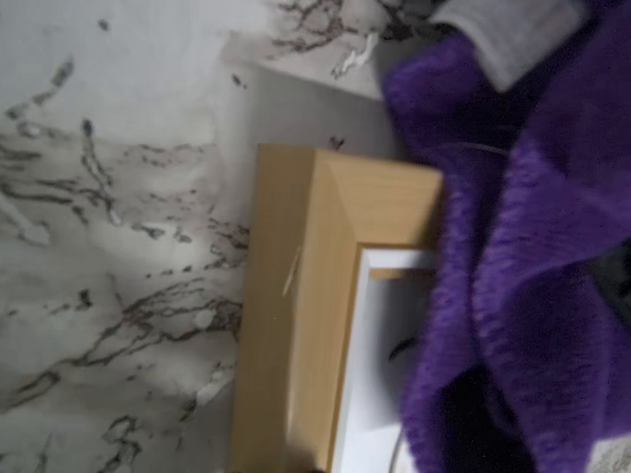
[request] Can you tell how far pixel column 216, row 309 is from the camera, in inches? Leave out the unit.
[reply] 3.5
[request] Quick one: depth of pixel column 507, row 199, in inches? Leave out the unit.
[reply] 3.5
[request] how far is pixel column 216, row 309 from pixel column 270, row 196 in real life
Use inches. Leave out the unit.
[reply] 1.0
[request] How far are pixel column 507, row 199 and pixel column 338, row 268 from each other, in inches? Leave out the unit.
[reply] 1.4
[request] How far are pixel column 329, row 55 and pixel column 418, row 269 from each other, in inches? Leave out the unit.
[reply] 1.9
[request] Tell me how far into the scene pixel column 418, row 269 sits, measured from the camera. Use inches. Leave out the unit.
[reply] 3.9
[request] Give the depth of pixel column 338, row 268 relative to the camera. Use inches. Leave out the unit.
[reply] 3.3
[request] How far off is pixel column 329, row 55 from whoever took this picture, in inches? Leave out the unit.
[reply] 3.6
